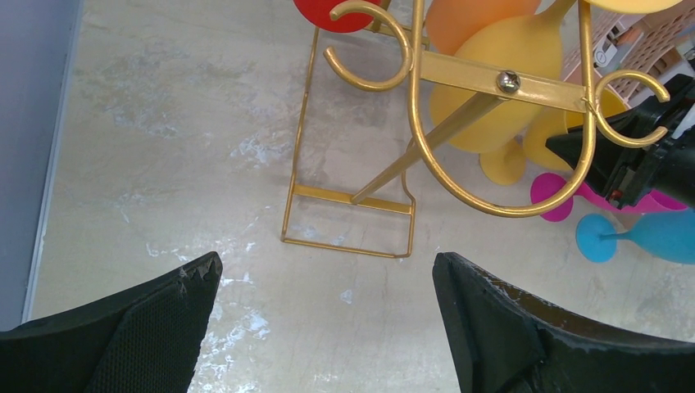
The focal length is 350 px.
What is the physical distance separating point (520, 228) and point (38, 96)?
2.046ft

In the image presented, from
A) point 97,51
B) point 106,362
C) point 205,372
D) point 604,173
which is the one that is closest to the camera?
point 106,362

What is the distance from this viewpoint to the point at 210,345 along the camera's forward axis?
15.57 inches

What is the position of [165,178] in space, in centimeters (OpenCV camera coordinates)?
(-22.2, -2.6, 41.4)

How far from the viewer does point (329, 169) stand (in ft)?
1.51

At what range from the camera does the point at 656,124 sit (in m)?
0.25

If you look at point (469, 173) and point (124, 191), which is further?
point (469, 173)

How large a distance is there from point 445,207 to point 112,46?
1.544ft

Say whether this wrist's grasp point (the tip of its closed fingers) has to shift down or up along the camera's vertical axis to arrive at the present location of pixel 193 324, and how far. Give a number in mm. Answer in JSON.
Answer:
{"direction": "down", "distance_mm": 18}

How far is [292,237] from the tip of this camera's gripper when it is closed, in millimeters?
296

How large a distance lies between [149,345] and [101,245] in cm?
37.0

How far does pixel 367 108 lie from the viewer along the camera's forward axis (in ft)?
1.60

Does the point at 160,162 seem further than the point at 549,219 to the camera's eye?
No

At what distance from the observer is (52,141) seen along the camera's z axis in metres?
0.40

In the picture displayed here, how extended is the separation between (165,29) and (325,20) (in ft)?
0.89

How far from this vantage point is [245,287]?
1.358 feet

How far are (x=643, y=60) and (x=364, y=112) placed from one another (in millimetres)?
450

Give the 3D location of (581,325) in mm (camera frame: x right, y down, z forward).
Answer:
(50, 27, 76)

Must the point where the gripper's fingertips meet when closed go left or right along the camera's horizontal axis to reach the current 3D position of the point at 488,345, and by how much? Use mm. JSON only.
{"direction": "right", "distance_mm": 48}

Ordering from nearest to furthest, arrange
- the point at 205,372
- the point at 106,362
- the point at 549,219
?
the point at 106,362
the point at 205,372
the point at 549,219

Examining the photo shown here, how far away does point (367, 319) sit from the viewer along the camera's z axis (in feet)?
1.44

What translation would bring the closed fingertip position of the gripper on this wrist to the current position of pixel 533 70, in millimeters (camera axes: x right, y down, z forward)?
(121, -106, 70)

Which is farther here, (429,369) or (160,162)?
(429,369)

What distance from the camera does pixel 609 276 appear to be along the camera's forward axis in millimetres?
529

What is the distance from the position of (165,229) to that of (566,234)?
55.0 cm

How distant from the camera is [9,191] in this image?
35.6cm

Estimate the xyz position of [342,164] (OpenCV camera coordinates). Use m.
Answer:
(-0.014, -0.047, 0.465)
